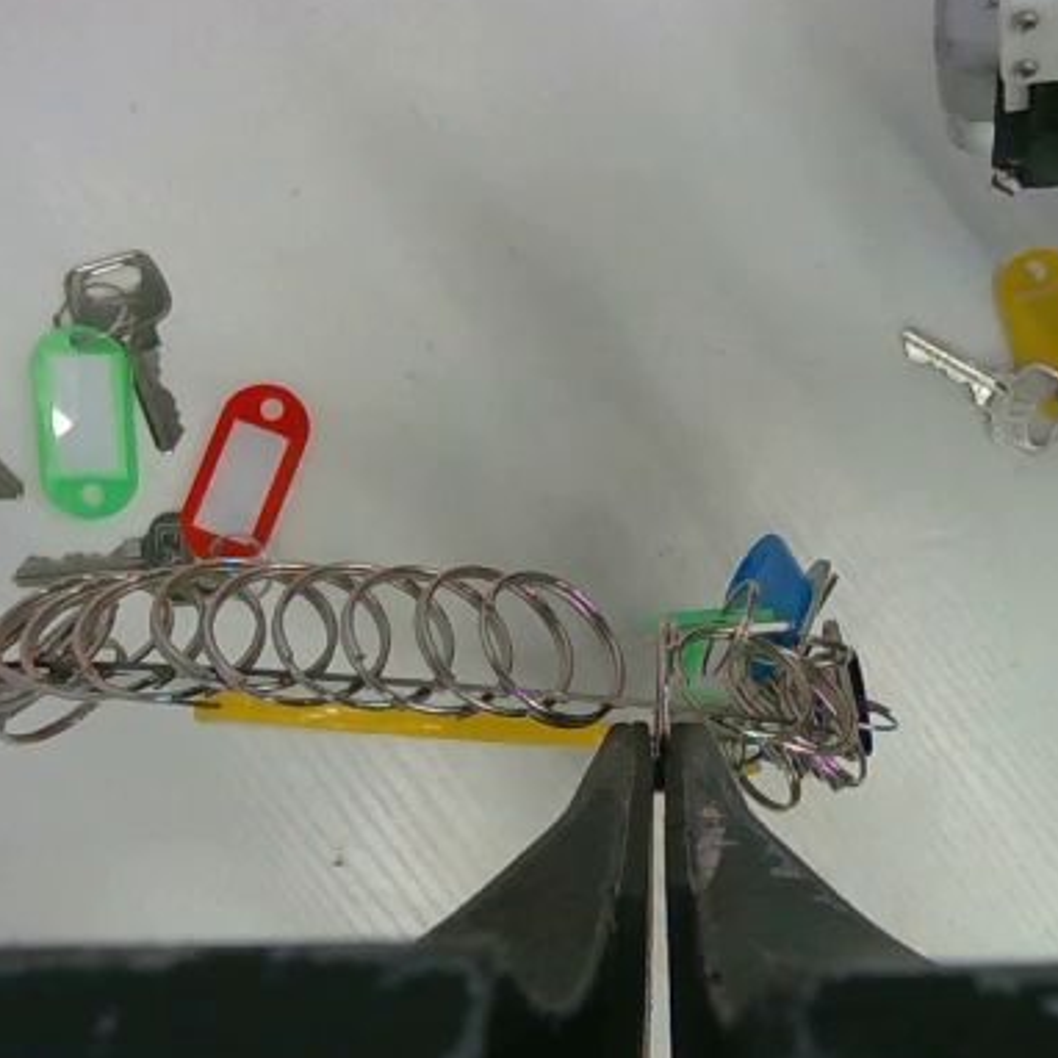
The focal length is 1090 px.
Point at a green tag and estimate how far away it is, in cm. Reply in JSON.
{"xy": [84, 394], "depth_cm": 27.2}
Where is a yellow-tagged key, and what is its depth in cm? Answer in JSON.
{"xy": [1042, 308], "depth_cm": 30.9}
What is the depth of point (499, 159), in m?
0.293
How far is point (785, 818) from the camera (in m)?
0.293
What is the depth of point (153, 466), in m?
0.276
